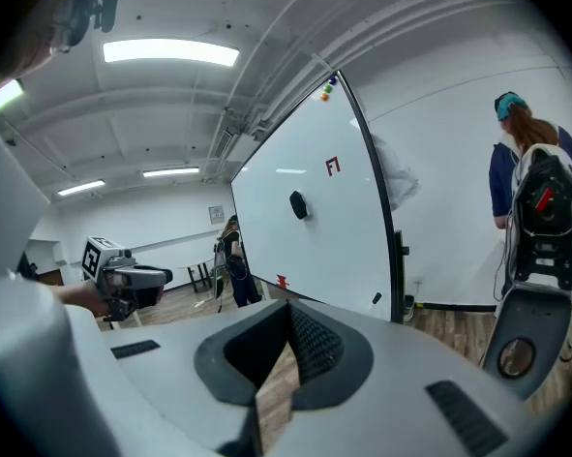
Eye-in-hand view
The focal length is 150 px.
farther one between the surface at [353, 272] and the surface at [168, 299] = the surface at [168, 299]
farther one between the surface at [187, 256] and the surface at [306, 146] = the surface at [187, 256]
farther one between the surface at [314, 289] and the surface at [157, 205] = the surface at [157, 205]
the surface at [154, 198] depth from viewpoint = 3.33 metres
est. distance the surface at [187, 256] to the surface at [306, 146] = 4.46 metres
